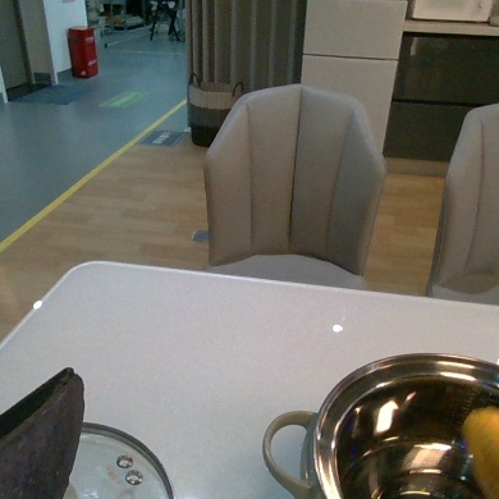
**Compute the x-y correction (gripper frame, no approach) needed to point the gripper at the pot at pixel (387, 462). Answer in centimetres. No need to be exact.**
12 cm to the right, 29 cm down

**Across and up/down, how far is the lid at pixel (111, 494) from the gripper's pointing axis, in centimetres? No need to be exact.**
14 cm to the left, 35 cm down

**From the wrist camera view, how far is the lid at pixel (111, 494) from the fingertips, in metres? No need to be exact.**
approximately 0.45 m

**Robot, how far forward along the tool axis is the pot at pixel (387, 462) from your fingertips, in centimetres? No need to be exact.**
approximately 23 cm

